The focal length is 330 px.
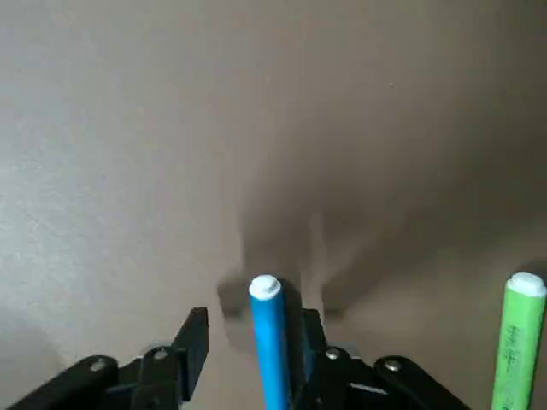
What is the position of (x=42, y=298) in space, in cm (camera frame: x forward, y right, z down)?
(16.2, -11.4, 4.5)

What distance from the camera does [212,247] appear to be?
6.06 inches

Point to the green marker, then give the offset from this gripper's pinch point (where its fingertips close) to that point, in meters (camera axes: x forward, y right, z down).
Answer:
[518,342], offset (0.004, 0.127, 0.012)

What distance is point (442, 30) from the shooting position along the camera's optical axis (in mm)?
127

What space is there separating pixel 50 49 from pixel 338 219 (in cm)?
13.6

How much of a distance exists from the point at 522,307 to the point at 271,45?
0.532 feet

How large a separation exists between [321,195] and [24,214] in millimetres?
134

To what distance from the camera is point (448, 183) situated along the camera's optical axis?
5.72 inches

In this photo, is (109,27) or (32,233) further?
(32,233)

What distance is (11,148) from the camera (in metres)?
0.140

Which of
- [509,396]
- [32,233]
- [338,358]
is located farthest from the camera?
[509,396]

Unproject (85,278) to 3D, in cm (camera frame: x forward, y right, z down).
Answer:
(15.9, -9.1, 3.5)

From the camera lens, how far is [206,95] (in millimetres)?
134

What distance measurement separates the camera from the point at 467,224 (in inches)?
5.95

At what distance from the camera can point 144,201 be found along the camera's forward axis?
14.7 centimetres

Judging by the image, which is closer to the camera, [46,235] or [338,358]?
[338,358]

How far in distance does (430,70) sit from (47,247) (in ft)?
0.607

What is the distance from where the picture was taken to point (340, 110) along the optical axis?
0.446 feet

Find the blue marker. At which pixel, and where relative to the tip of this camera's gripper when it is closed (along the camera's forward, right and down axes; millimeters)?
[269, 342], offset (-1, 6, 10)
